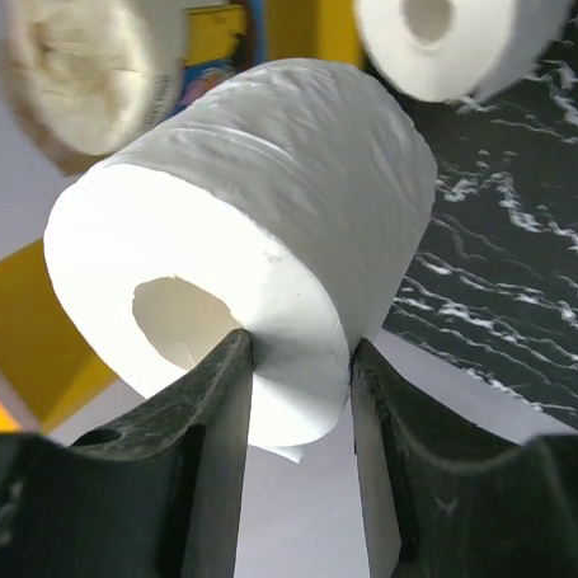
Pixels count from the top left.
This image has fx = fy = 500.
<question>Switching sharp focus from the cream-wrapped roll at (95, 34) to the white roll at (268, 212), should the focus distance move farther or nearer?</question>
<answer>Nearer.</answer>
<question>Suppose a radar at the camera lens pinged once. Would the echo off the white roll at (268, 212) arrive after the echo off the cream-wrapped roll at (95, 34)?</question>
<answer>No.</answer>
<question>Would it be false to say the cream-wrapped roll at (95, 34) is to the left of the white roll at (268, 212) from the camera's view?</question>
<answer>No.</answer>
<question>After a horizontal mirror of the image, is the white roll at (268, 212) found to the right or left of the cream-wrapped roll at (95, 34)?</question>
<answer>Left.</answer>
